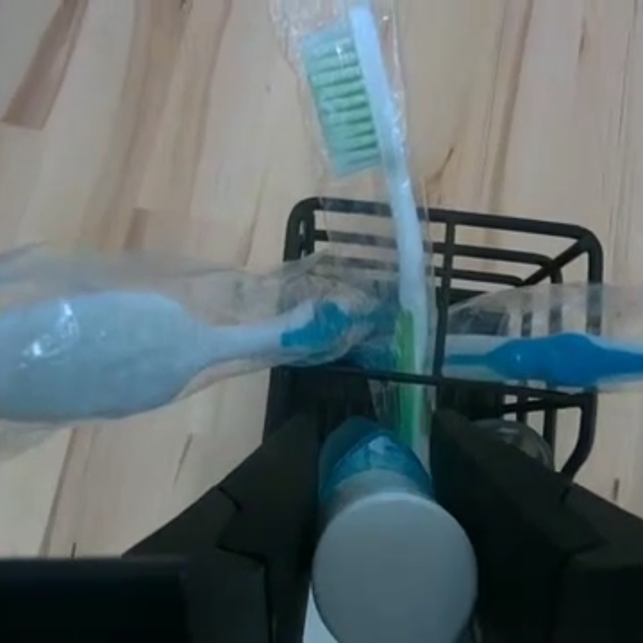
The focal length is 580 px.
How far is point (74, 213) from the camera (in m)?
0.240
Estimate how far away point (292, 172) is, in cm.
24.4
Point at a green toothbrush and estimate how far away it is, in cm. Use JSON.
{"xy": [359, 116], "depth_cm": 11.5}
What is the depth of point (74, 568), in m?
0.035
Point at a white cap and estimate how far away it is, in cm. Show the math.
Position in the image: (395, 559)
Opposite edges: (313, 567), (475, 567)
Apparent span = 475 − 313 = 162 px
True span ≈ 2.1 cm
Depth = focal length × true span ÷ apparent span = 580 × 2.1 ÷ 162 = 7.5 cm
